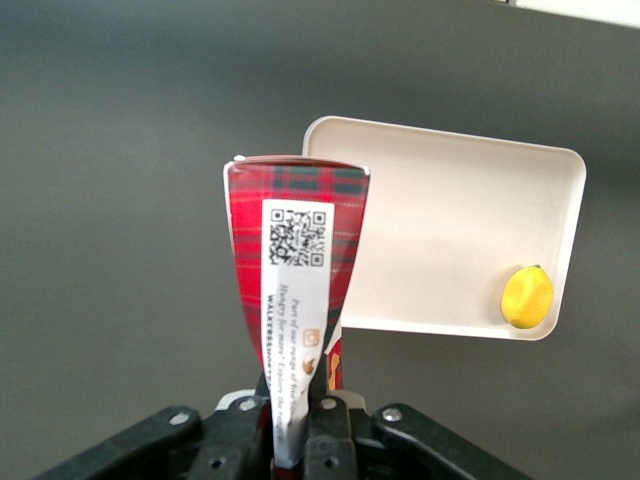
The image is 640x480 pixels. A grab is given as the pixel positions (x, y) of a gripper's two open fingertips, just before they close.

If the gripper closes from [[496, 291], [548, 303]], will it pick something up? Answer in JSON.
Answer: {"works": true}

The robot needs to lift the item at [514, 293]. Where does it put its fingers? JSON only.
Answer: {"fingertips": [[495, 281], [553, 278]]}

